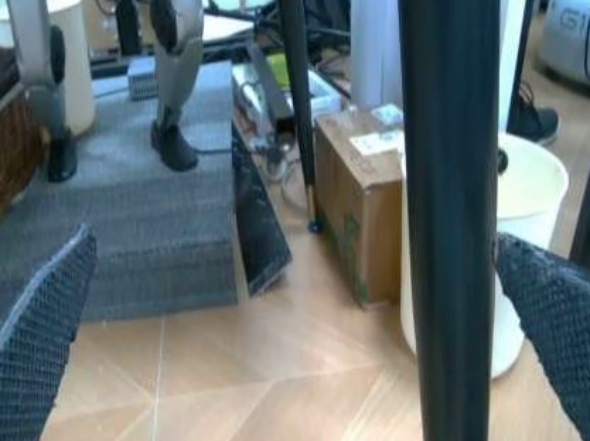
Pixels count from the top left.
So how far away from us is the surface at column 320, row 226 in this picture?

44.4 inches

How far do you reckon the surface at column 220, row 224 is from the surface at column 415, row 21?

28.9 inches

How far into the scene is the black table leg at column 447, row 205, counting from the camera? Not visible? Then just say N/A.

10.4 inches

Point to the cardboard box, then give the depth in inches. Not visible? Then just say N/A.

column 358, row 195, 33.7 inches

